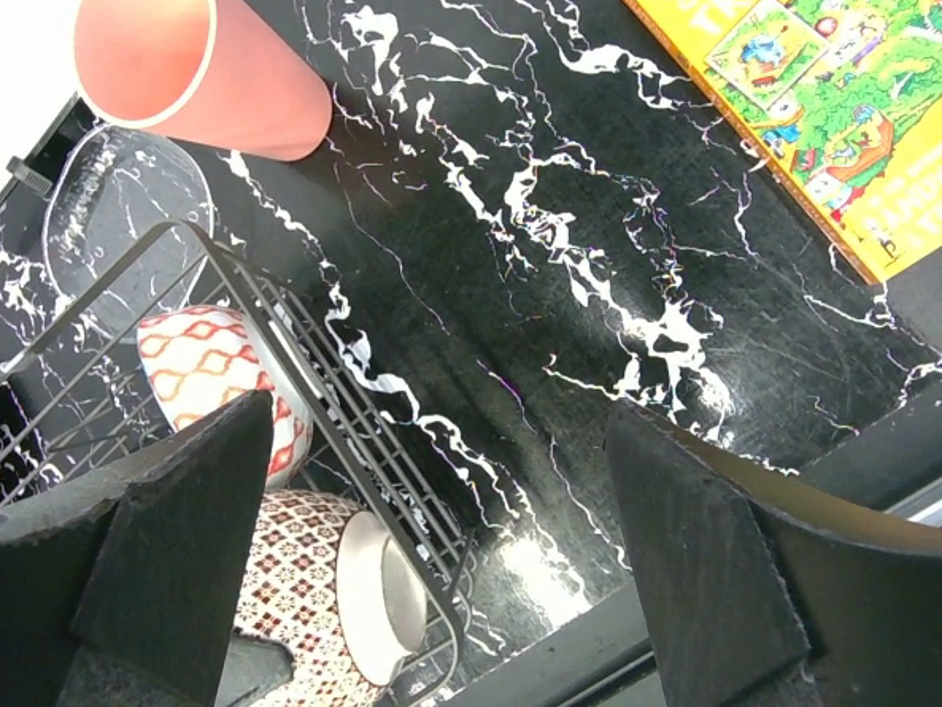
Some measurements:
> If the camera pans left, will the yellow book @ (809, 40) drift toward the middle of the frame?
no
> Suppose a hand presses on the camera-view right side of the pink plastic cup @ (177, 59) and shoves it sideways; will the pink plastic cup @ (177, 59) go toward the gripper or away from the gripper?
away from the gripper
> From the viewpoint of someone standing in front of the camera but facing away from the lens, on which side, left or right, does the yellow book @ (809, 40) sit relative to the pink plastic cup @ (177, 59)?
right
